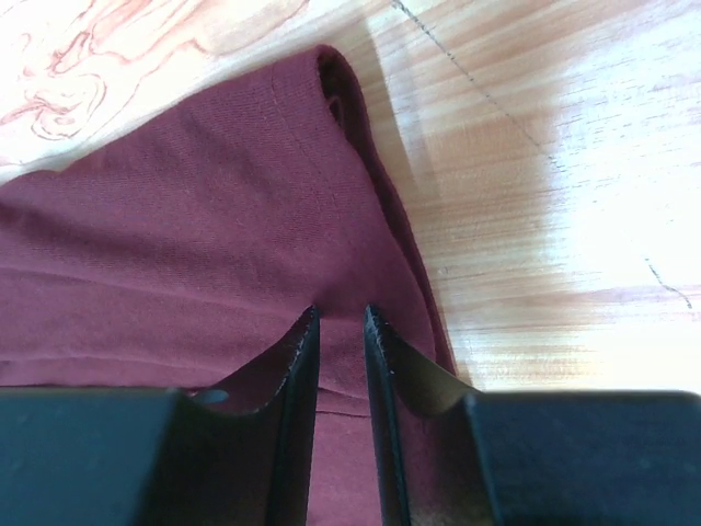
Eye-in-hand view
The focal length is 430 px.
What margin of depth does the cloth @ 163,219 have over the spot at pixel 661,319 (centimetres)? 3.9 cm.
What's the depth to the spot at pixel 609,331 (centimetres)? 12.4 cm.
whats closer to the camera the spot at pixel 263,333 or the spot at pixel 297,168 The spot at pixel 297,168.
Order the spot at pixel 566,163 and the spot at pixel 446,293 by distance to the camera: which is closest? The spot at pixel 566,163.
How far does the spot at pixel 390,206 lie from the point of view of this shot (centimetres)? 12.5 cm.
